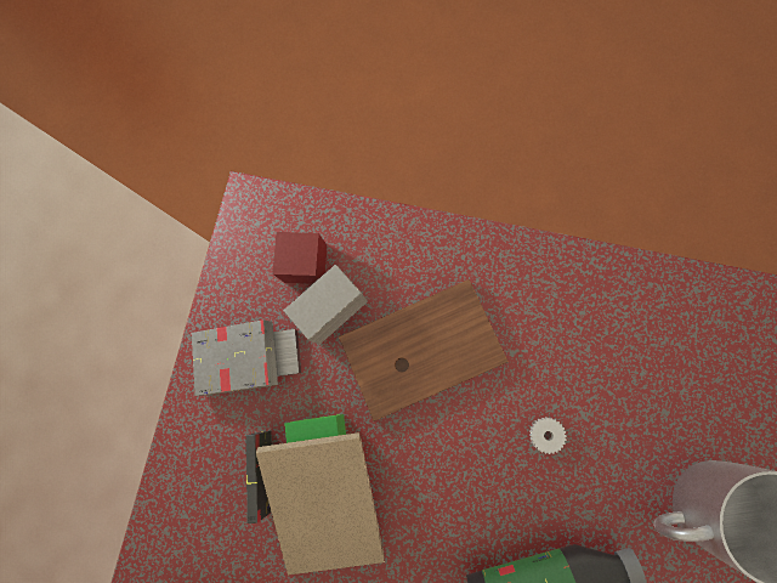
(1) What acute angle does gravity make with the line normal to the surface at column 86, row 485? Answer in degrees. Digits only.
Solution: 90
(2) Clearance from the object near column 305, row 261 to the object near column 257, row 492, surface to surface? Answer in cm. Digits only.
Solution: 15.5
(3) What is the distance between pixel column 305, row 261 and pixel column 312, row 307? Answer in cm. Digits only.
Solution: 5.0
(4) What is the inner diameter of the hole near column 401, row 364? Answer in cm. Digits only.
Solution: 1.5
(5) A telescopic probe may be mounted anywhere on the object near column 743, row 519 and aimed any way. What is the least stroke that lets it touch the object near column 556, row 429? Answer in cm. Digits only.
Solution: 9.5
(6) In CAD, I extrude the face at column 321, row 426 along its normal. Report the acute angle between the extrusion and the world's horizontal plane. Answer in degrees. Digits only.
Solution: 90
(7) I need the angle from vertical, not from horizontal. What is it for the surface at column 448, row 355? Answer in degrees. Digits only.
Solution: 90
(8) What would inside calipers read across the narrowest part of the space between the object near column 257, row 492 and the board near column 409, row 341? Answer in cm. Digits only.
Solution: 10.2
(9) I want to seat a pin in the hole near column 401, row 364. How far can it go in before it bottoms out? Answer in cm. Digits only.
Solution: 1.1
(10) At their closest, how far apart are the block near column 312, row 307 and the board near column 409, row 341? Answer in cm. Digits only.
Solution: 0.9
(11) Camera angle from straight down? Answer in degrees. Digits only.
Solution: 11
